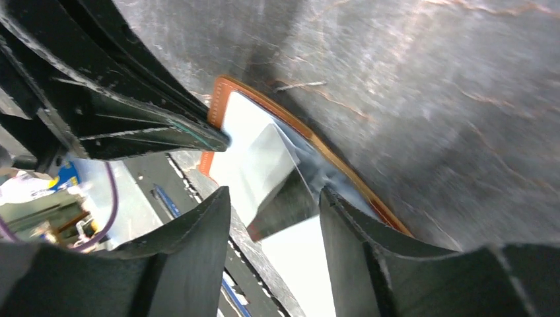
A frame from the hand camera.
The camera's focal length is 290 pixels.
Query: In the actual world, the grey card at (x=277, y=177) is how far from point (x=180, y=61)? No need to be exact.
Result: 5 in
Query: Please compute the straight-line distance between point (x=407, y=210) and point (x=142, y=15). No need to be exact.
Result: 10 in
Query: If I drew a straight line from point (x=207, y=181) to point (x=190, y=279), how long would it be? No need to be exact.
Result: 7 in
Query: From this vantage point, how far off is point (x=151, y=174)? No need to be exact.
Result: 13 in
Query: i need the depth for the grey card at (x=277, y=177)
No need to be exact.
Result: 6 in
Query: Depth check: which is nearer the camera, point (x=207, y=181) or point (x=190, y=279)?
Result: Point (x=190, y=279)
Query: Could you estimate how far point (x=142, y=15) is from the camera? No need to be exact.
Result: 9 in
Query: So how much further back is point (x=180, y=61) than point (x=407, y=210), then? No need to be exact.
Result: 4 in
